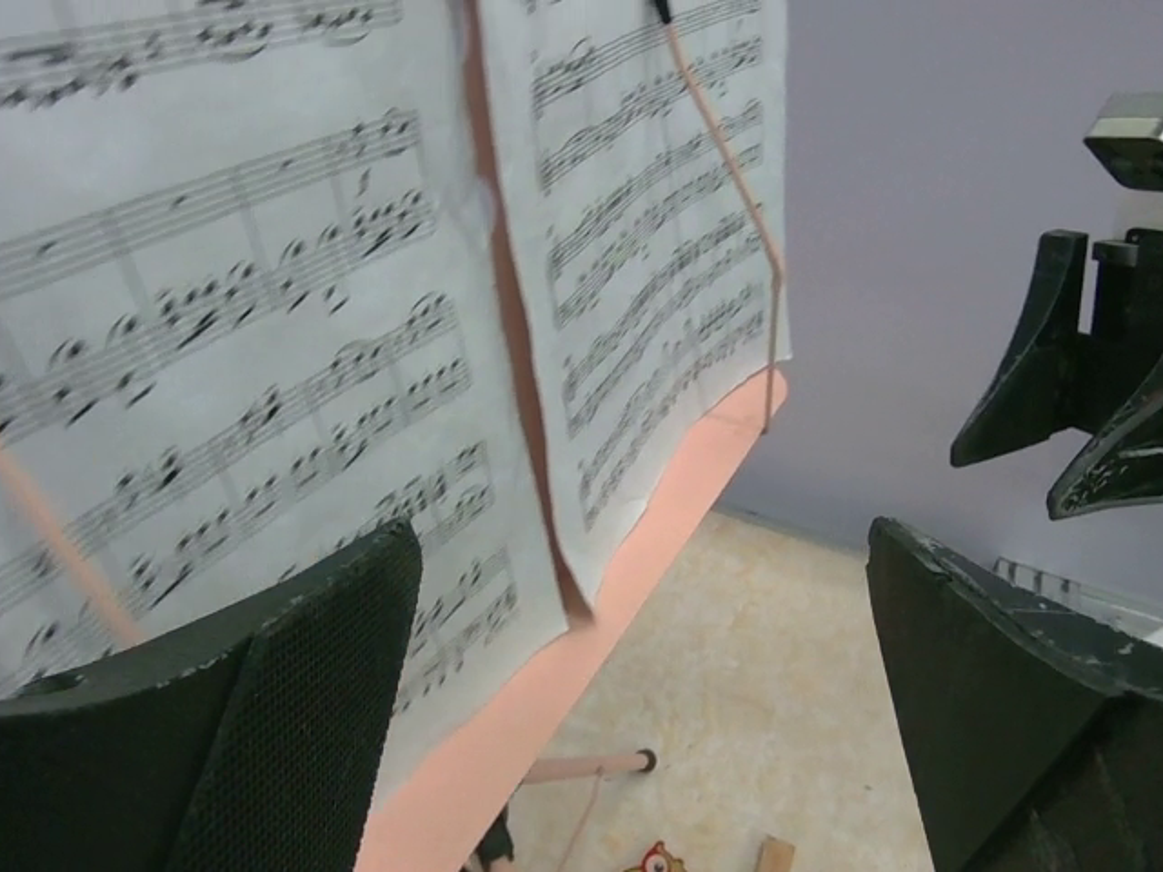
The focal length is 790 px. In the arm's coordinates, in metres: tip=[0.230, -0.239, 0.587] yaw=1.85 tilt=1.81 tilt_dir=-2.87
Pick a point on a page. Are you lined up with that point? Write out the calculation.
Page: pixel (644, 267)
Where the gripper would land if lowered straight down: below the image
Offset right in the image ≈ 0.001 m
Offset up in the image ≈ 0.165 m
Image right, in the arm's axes = (cos(yaw), sin(yaw)) = (cos(1.85), sin(1.85)) = (-0.276, 0.961)
Image up, in the arm's axes = (-sin(yaw), cos(yaw)) = (-0.961, -0.276)
Move = offset right × image right + offset up × image up = 0.001 × (-0.276, 0.961) + 0.165 × (-0.961, -0.276) = (-0.159, -0.045) m
New position = tip + move = (0.230, -0.239) + (-0.159, -0.045) = (0.071, -0.284) m
Distance to move = √((-0.159)² + (-0.045)²) = 0.165 m
Lined up (within 0.02 m)? 0.165 ≥ 0.02, so no
